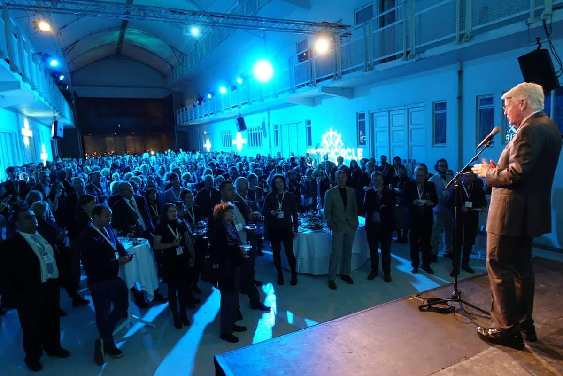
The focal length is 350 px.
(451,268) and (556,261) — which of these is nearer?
(556,261)

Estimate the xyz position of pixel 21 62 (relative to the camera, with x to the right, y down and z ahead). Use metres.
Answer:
(-5.87, -2.83, 7.80)

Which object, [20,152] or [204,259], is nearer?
[204,259]

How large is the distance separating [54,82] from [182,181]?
1296 cm

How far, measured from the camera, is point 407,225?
7.32m

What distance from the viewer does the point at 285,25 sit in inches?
649

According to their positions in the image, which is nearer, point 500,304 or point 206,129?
point 500,304

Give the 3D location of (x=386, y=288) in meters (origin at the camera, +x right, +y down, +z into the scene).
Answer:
(1.67, 1.59, 5.47)

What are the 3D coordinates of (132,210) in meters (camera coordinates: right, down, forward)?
(-2.39, 0.36, 5.53)

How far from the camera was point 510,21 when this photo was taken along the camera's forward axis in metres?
7.23

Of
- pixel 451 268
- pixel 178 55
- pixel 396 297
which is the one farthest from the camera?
pixel 178 55

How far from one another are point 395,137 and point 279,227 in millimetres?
7360

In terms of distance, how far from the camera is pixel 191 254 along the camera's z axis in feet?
15.3

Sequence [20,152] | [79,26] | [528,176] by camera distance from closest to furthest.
[528,176] → [20,152] → [79,26]

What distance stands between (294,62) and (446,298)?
40.4ft

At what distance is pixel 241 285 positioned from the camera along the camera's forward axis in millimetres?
4961

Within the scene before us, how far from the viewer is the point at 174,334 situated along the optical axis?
14.5 ft

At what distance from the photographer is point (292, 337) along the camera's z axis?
3064mm

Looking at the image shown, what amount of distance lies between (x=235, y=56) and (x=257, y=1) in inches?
233

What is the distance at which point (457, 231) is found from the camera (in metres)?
3.66

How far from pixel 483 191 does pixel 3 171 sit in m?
13.3

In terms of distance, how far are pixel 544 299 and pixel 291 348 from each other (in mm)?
2653

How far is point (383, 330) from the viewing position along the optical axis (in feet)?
10.1
